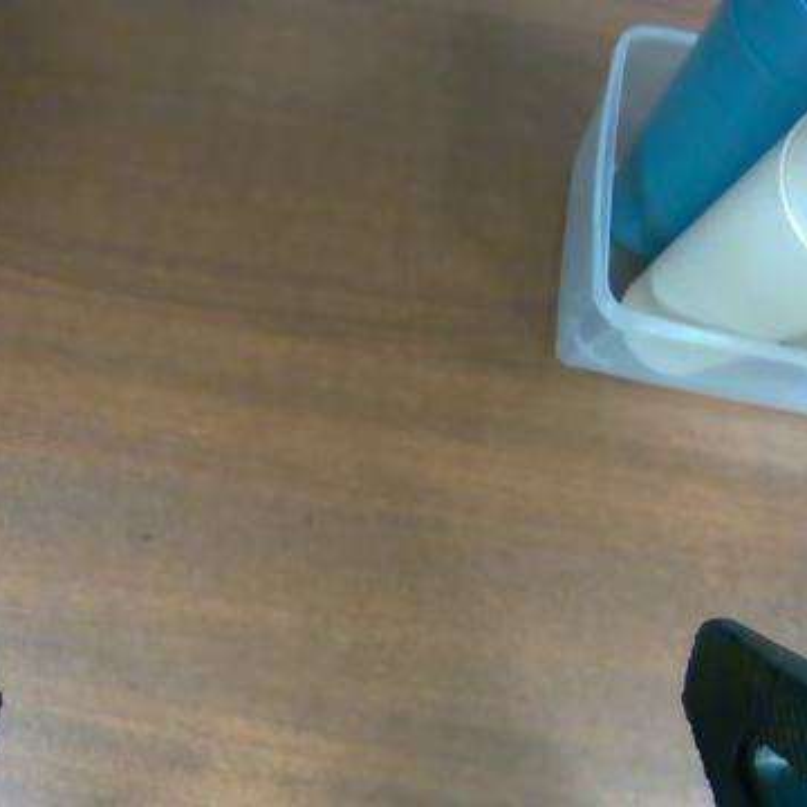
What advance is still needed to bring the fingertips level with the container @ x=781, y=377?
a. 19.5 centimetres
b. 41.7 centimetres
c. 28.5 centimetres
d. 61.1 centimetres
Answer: c
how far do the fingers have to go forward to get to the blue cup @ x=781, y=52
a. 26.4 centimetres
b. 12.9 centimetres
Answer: a
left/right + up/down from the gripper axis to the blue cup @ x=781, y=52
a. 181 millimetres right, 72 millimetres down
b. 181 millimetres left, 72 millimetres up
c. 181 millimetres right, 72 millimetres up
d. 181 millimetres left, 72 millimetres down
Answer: c
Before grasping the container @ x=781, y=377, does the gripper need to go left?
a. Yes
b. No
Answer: b
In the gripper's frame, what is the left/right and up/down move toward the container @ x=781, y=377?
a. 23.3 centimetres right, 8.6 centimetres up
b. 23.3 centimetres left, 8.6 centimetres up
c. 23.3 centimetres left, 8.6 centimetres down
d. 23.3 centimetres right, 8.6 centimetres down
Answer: d
